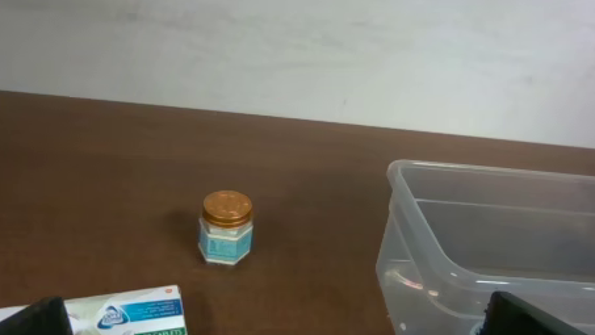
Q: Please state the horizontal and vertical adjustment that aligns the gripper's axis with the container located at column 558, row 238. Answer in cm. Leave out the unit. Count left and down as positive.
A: [-24, 15]
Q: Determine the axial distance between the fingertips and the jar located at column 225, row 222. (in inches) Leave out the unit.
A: 8
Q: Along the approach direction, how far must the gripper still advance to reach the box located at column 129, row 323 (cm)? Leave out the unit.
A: 12
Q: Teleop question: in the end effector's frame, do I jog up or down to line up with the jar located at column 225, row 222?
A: down
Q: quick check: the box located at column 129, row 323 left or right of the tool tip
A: left
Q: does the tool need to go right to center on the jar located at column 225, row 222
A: no
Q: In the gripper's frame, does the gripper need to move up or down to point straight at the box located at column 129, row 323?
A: down
